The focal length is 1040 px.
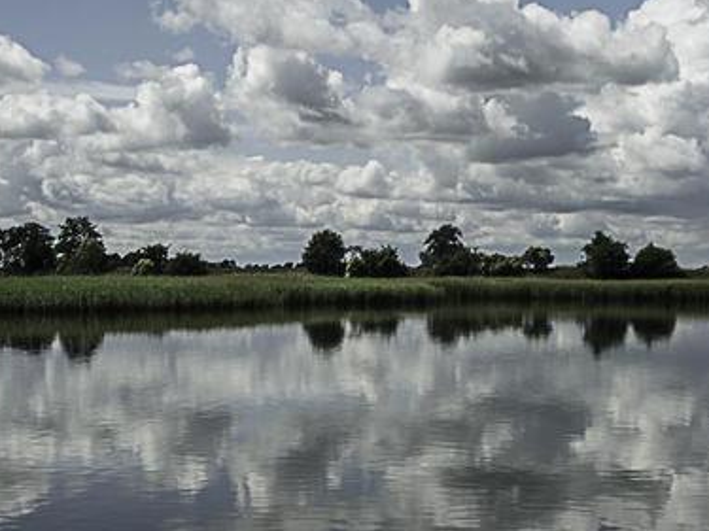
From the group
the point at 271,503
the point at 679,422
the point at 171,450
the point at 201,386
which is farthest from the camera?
the point at 201,386

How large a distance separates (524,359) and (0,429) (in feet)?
83.3

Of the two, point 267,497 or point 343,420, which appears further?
point 343,420

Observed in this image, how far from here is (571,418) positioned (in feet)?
89.1

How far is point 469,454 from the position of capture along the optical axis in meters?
22.0

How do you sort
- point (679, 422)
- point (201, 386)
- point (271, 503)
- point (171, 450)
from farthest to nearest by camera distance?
point (201, 386) > point (679, 422) > point (171, 450) > point (271, 503)

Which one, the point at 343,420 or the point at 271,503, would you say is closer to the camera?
the point at 271,503

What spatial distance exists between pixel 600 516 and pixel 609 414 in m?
11.6

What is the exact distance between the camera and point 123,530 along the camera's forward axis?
1591 centimetres

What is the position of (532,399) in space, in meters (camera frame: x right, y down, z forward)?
(5.36, 4.07, 31.08)

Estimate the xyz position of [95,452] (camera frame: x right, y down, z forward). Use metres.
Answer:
(-5.52, 4.02, 22.21)

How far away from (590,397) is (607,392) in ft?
5.41

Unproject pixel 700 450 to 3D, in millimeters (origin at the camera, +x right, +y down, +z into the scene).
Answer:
(7552, 4062, 22443)

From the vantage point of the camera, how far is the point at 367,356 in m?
46.0

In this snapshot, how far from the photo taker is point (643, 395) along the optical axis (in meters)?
31.8

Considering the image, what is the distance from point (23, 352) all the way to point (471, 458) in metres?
29.6

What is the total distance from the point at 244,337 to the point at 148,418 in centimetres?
3050

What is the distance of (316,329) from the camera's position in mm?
65432

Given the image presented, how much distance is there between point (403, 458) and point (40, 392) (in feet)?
49.1

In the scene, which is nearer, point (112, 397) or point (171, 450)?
point (171, 450)

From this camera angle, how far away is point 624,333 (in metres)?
63.4

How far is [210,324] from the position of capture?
2747 inches

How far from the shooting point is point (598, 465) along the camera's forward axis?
20.8 metres
